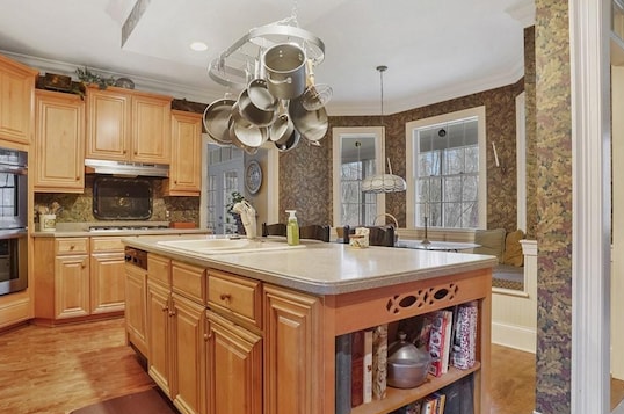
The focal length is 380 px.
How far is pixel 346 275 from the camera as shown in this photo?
1.24 m

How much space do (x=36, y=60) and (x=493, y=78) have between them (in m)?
5.04

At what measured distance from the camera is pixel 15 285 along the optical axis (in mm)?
3307

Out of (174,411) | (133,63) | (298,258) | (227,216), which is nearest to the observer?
(298,258)

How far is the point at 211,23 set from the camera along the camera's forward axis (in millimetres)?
2853

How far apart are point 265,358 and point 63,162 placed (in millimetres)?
3496

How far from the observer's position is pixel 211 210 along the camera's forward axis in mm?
7310

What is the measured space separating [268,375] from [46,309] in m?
3.22

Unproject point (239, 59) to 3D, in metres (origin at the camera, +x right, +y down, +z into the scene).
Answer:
(-0.64, -1.29, 3.34)

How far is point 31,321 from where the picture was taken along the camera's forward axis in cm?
356

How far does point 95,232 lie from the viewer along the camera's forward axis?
3.69 m

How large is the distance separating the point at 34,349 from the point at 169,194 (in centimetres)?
206

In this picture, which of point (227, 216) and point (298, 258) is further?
point (227, 216)

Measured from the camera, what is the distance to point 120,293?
12.5 feet

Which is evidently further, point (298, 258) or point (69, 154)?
point (69, 154)

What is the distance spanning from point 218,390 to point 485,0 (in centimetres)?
319

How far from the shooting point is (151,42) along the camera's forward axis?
309 centimetres

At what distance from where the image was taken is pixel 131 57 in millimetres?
3926

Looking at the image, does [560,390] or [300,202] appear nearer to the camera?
[560,390]

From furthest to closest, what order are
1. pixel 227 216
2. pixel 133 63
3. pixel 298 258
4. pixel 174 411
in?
pixel 227 216, pixel 133 63, pixel 174 411, pixel 298 258

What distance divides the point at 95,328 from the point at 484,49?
4613 mm

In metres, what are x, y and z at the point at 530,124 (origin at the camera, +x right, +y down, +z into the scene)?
(1.60, -0.60, 2.82)

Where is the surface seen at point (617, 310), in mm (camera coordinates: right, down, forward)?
(2035, 688, 2567)
